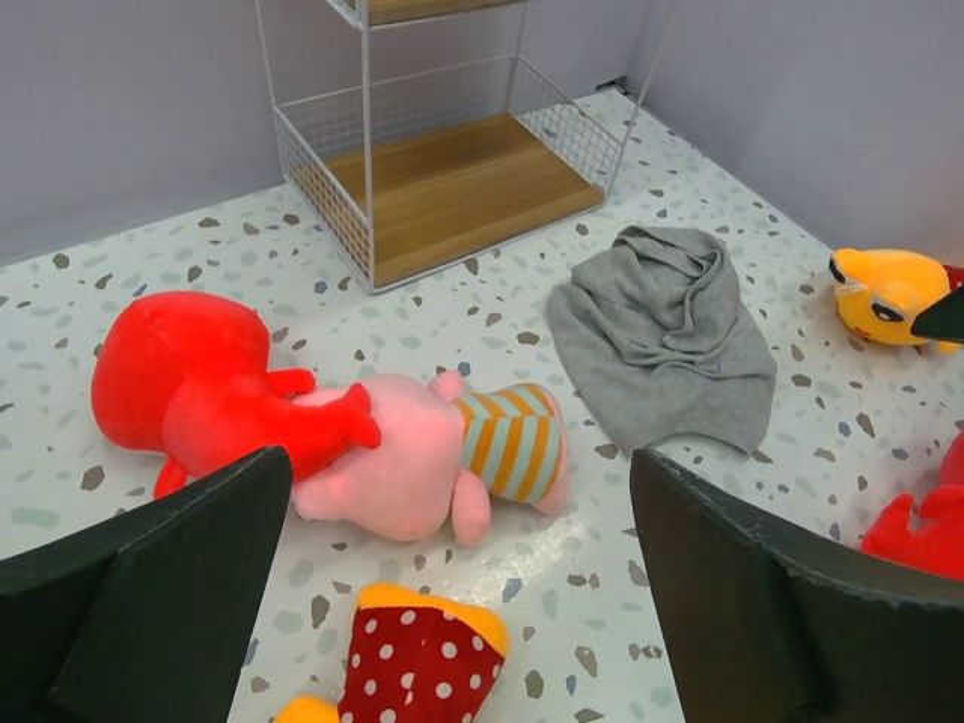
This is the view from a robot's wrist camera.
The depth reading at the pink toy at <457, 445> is 386 millimetres.
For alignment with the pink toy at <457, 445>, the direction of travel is left.
